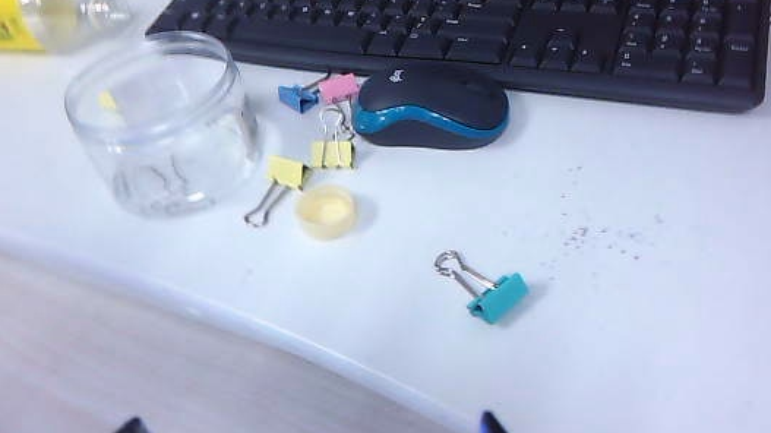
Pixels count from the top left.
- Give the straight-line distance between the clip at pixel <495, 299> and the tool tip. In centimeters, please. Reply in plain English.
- About 22.2 cm from the clip at pixel <495, 299>.
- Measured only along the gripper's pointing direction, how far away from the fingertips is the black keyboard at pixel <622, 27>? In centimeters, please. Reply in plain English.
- Approximately 35.6 cm.
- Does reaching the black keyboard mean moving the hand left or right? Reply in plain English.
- Right, that's it.
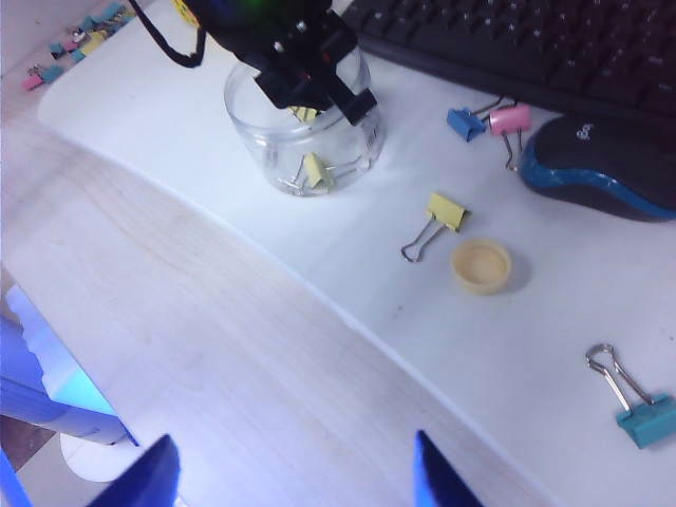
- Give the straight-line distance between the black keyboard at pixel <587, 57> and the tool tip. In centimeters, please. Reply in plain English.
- About 32.9 cm from the black keyboard.
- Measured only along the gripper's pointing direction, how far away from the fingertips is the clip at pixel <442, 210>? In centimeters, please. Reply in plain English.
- Approximately 21.5 cm.
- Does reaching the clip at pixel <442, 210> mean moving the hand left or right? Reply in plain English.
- Right, that's it.
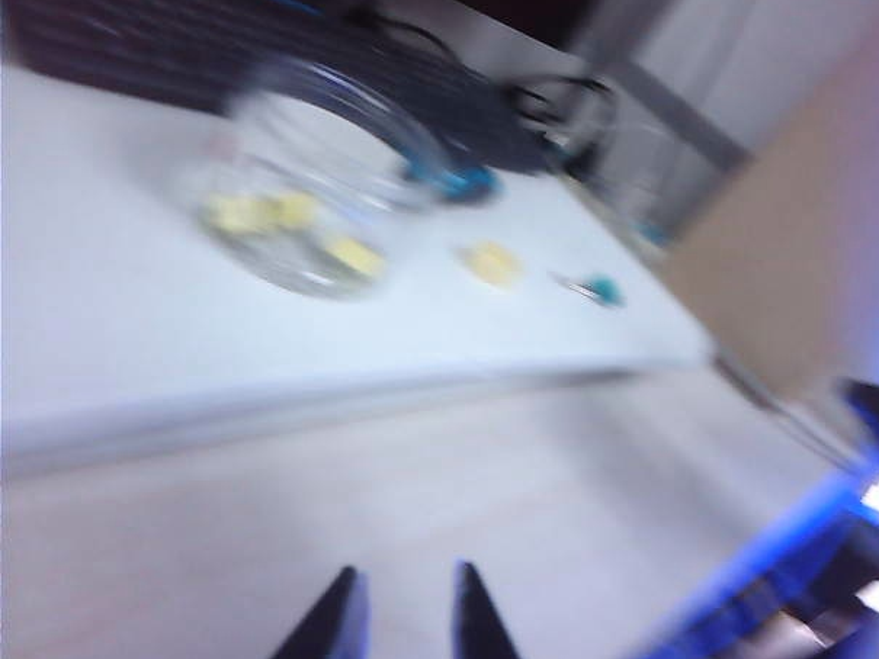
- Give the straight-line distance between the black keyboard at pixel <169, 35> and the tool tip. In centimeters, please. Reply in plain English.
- About 36.1 cm from the black keyboard.
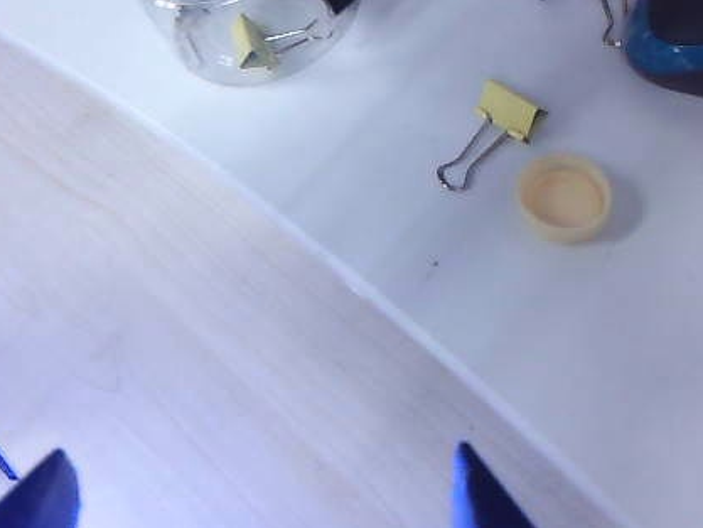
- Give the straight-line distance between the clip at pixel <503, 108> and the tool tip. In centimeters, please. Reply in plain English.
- About 23.3 cm from the clip at pixel <503, 108>.
